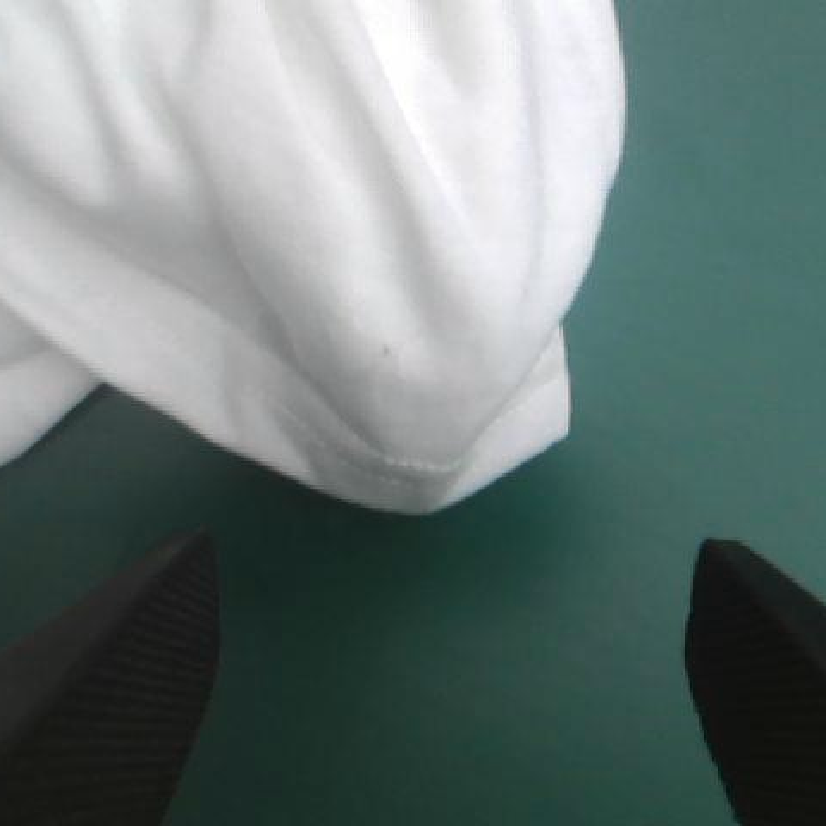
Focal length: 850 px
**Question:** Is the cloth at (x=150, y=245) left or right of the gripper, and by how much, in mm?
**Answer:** Left: 55 mm.

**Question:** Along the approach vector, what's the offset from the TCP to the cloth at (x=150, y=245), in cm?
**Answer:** 4.9 cm.

